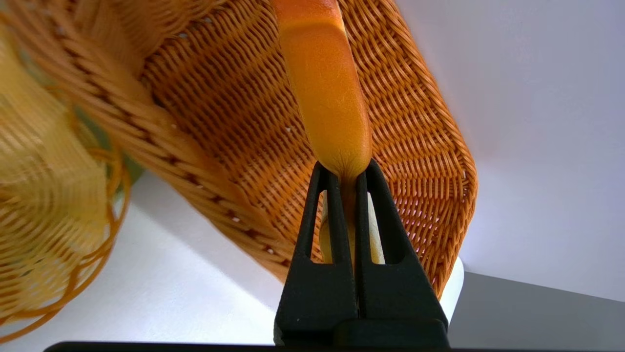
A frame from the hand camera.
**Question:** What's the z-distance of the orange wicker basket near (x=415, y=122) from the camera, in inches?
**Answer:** approx. 10.8 in

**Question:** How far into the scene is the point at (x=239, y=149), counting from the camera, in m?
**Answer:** approx. 0.234 m

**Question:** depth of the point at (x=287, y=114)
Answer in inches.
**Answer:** approx. 10.1 in

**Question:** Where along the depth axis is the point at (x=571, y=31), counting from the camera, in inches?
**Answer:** approx. 7.5 in

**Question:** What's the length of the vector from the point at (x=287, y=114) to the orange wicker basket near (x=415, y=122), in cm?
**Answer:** approx. 11.1 cm

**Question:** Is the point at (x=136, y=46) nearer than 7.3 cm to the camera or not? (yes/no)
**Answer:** no

